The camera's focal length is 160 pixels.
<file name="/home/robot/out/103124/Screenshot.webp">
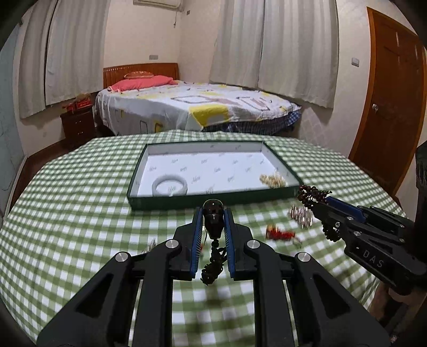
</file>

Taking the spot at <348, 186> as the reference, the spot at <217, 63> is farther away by 1546 mm.
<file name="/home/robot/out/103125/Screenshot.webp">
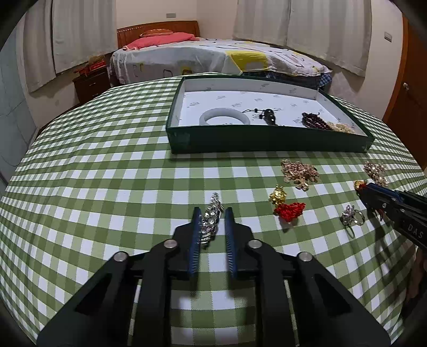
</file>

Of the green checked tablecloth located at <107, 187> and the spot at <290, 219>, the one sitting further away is the green checked tablecloth located at <107, 187>.
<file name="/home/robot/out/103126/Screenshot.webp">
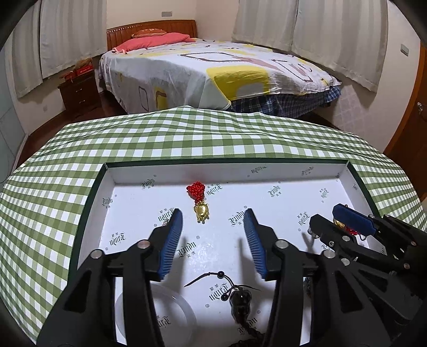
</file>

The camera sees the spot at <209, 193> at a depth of 179 mm.
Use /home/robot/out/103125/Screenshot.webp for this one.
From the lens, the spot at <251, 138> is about 170 mm away.
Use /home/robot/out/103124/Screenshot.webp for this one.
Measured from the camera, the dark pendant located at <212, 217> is 118 mm away.
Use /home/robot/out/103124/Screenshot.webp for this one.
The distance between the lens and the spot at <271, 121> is 1124 mm.
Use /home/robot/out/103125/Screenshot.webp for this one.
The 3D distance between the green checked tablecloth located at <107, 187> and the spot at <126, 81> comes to 1644 mm.
